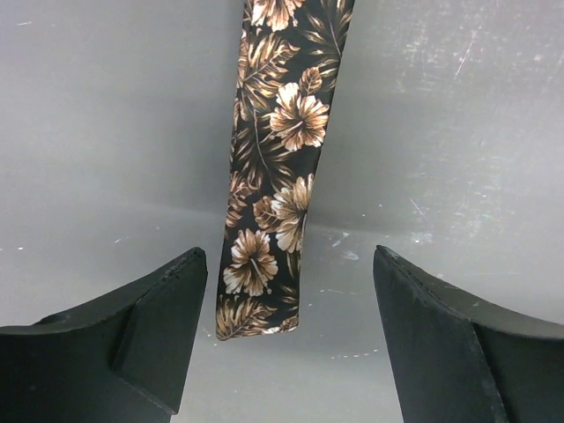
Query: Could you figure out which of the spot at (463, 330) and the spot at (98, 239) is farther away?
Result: The spot at (98, 239)
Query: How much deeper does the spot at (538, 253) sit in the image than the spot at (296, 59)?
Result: Approximately 1.5 in
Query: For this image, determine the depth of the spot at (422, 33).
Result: Approximately 4.9 in
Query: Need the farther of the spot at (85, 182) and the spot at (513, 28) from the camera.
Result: The spot at (85, 182)
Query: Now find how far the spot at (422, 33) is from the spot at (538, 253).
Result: Approximately 4.4 in
